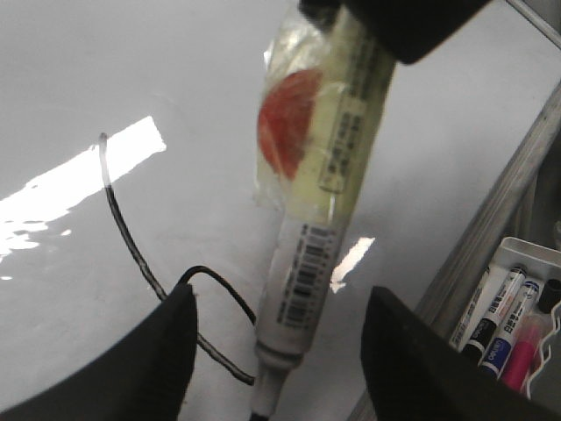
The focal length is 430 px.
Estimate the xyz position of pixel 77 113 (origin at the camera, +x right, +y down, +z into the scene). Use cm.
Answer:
(-9.4, -3.6, 20.0)

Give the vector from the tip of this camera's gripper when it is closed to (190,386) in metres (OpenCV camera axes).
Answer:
(-0.034, 0.040, 0.049)

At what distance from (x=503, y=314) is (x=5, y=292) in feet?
1.298

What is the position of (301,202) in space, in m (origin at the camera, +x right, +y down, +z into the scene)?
(0.005, 0.002, 0.101)

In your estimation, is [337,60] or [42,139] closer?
[337,60]

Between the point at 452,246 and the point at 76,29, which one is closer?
the point at 76,29

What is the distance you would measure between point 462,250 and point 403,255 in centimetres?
4.1

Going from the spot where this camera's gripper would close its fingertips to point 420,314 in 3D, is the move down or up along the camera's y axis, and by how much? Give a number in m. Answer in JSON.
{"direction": "down", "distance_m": 0.029}

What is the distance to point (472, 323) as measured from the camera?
399 mm

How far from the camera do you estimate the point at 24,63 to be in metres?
0.201

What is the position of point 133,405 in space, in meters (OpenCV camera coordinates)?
(-0.023, 0.034, 0.069)

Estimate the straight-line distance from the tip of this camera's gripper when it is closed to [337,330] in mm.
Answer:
94

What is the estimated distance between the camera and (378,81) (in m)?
0.093

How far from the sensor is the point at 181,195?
0.202m

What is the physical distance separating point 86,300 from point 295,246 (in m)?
0.104

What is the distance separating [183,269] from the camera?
0.186 metres

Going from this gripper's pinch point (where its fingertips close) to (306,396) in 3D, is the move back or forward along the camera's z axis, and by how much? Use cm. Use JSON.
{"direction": "forward", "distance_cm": 6.5}

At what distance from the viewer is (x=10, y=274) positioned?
0.523 feet

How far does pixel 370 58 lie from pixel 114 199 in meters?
0.136

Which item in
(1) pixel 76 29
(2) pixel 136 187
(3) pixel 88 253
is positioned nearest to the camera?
(3) pixel 88 253

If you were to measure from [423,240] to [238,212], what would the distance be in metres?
0.112

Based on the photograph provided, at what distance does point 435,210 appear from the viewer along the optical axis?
266mm

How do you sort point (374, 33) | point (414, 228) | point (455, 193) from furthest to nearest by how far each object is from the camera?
point (455, 193) → point (414, 228) → point (374, 33)

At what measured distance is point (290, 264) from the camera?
10.3 centimetres

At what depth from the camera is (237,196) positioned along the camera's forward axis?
214 mm

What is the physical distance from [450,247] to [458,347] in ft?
0.578
